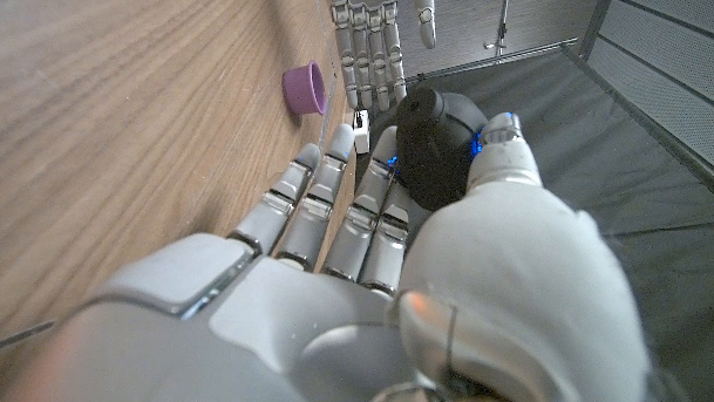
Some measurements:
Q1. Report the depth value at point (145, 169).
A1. about 0.146 meters

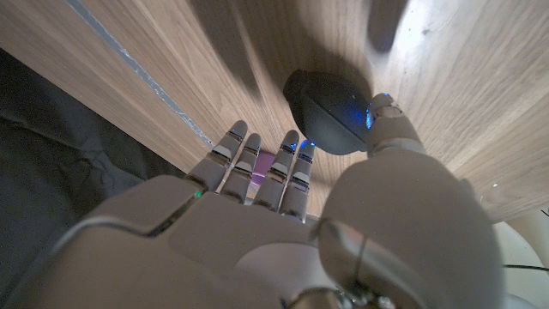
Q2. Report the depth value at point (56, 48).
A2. about 0.244 meters

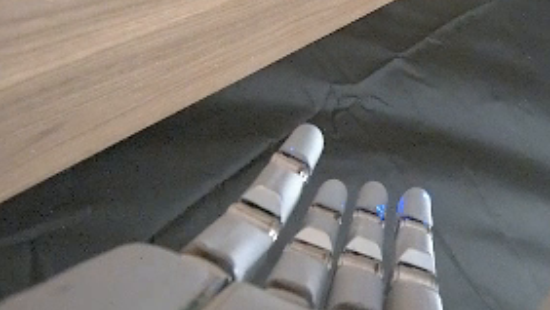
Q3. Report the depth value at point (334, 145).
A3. about 0.596 meters

